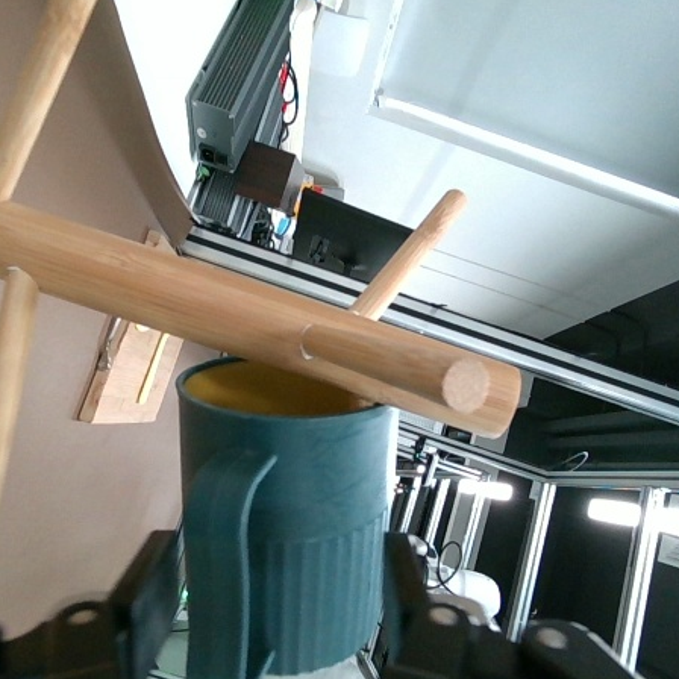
Query: Estimate the camera's range to the peg at <403, 255>.
[A] 139 mm [B] 212 mm
Result: [B]
Query: Lining up with the cup at <284, 535> — what's the left/right and up/down move for the gripper?
Result: Right by 1 mm, up by 11 mm
Query: Q: in the gripper's own frame, how should the end effector translate to align with the post at <162, 293>?
[A] right by 36 mm, up by 74 mm [B] right by 36 mm, down by 74 mm [C] left by 36 mm, up by 74 mm [D] left by 36 mm, down by 74 mm
Result: [C]
Query: Approach-axis distance from fingertips to the post at <162, 293>, please.
Result: 18 mm
